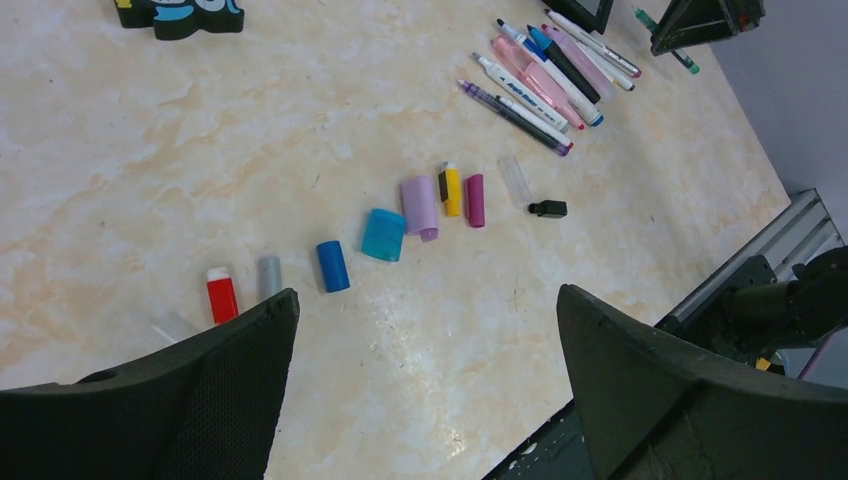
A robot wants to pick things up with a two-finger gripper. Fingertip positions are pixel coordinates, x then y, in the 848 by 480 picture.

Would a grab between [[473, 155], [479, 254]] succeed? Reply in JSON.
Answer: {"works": true}

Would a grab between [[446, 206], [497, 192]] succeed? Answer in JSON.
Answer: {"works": false, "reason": "blocked"}

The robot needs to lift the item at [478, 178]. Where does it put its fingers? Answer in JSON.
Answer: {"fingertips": [[464, 160], [481, 248]]}

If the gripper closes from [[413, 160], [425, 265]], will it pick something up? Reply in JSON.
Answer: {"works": true}

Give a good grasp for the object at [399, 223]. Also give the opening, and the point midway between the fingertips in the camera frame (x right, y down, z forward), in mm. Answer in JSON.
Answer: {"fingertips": [[394, 277], [408, 168]], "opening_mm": 83, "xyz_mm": [-21, -14, 306]}

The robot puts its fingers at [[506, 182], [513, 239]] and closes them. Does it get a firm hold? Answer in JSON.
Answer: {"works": false, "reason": "misses"}

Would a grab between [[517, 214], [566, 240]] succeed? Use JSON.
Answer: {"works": false, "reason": "slips"}

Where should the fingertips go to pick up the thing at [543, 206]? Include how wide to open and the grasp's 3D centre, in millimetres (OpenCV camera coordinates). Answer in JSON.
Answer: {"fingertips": [[542, 191], [546, 230]], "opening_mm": 34, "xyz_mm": [97, -25, 371]}

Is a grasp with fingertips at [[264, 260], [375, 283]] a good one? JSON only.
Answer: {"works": false, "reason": "blocked"}

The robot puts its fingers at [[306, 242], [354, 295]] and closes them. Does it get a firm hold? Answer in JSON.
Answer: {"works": true}

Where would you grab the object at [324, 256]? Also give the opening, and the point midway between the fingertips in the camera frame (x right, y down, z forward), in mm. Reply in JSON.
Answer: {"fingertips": [[318, 323], [346, 218]], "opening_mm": 71, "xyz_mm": [-63, 18, 278]}

